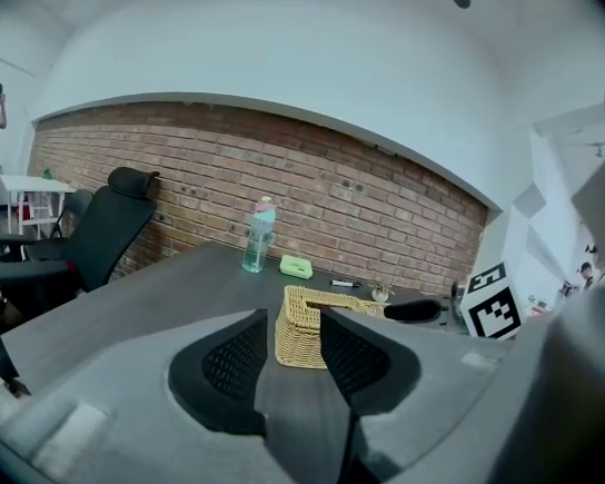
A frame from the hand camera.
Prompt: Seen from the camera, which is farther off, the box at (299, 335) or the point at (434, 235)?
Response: The point at (434, 235).

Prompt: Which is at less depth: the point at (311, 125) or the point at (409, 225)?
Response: The point at (311, 125).

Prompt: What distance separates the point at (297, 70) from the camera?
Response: 0.53 meters.

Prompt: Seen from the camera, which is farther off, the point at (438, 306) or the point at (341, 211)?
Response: The point at (341, 211).

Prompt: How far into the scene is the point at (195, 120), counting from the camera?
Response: 0.67 meters.

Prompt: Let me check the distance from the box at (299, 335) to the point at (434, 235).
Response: 1.01 meters.

